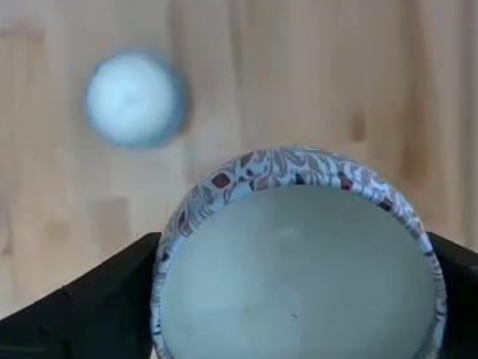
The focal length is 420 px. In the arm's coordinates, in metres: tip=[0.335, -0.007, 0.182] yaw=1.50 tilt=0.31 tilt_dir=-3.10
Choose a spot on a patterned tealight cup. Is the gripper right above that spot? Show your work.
Patterned tealight cup: at (297, 294)
Spot straight below the gripper: (297, 258)
Gap right in the picture ≈ -0.001 m
Gap up in the picture ≈ -0.003 m
Picture right, in the arm's axes = (cos(yaw), sin(yaw)) = (cos(1.50), sin(1.50)) = (0.071, 0.997)
Picture up, in the arm's axes = (-sin(yaw), cos(yaw)) = (-0.997, 0.071)
Move = gap right · picture right + gap up · picture up = -0.001 · (0.071, 0.997) + (-0.003) · (-0.997, 0.071) = (0.003, -0.001) m
Target = tip + move = (0.335, -0.007) + (0.003, -0.001) = (0.338, -0.008) m
Length of the move = √(0.003² + (-0.001)²) = 0.003 m
Lined up (within 0.02 m)? 0.003 < 0.02, so yes
